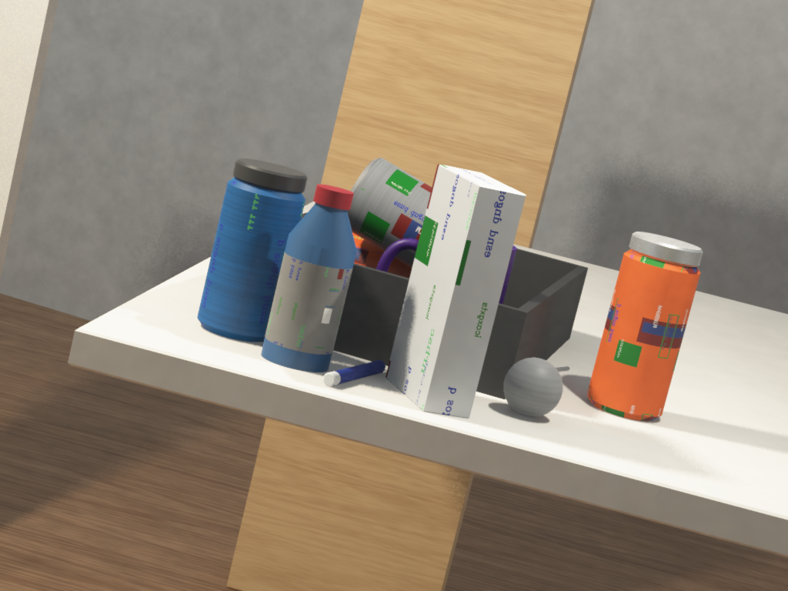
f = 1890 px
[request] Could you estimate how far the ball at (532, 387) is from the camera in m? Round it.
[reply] Approx. 1.5 m.
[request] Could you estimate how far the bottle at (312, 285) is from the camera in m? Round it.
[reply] Approx. 1.5 m.
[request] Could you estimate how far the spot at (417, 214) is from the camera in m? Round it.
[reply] Approx. 1.7 m.
